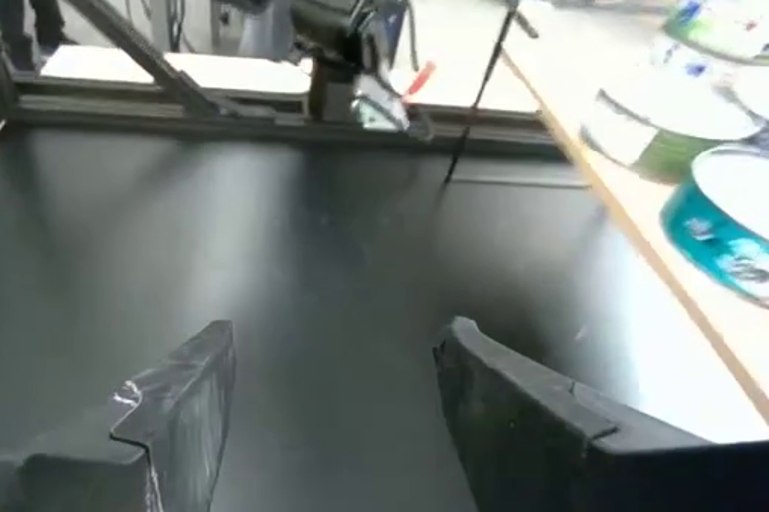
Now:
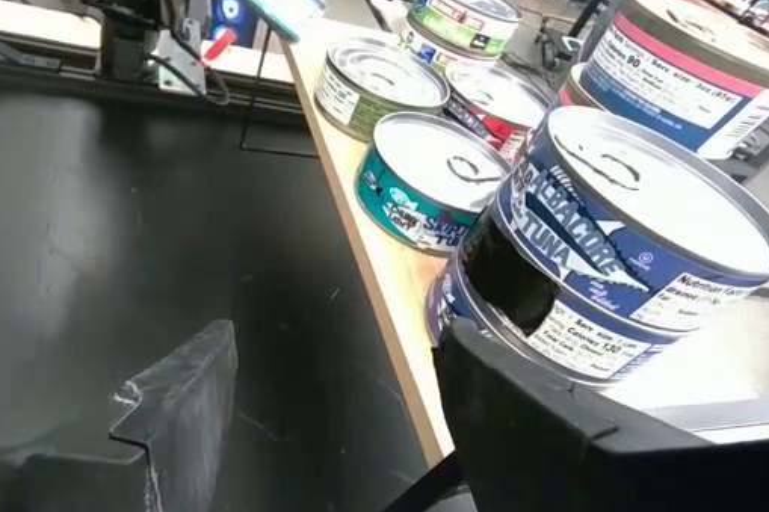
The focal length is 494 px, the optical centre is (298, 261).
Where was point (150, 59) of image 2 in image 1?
[355, 100]
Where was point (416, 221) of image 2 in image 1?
out of view
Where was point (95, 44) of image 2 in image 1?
[303, 90]
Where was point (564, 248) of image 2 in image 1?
out of view
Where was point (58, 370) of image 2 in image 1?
[329, 414]
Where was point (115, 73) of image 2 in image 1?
[324, 116]
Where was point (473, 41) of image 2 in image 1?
[762, 52]
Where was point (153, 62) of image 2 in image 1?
[357, 102]
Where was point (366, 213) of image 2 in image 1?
[688, 262]
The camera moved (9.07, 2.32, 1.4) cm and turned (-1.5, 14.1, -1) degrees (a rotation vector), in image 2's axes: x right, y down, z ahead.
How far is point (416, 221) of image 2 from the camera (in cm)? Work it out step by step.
Same point in image 1: out of view, so can't triangulate
Depth by eye ≈ 24.4 cm
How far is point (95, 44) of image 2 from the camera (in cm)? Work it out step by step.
Same point in image 1: (303, 90)
Lens distortion: small
With the camera's turn undone = (303, 90) rotated by (1.5, -14.1, 1) degrees = (182, 69)
Shift in x = 182 - 95 = 87 px
Pixels from centre = 182 - 298 = -116 px
Depth = (focal length × move right - pixels from centre × move ahead) / shift = (494 × 9.07 - (-116) × 1.4) / 87 = (4480.58 - (-162.4)) / 87 = 4642.98 / 87 = 53.4 cm
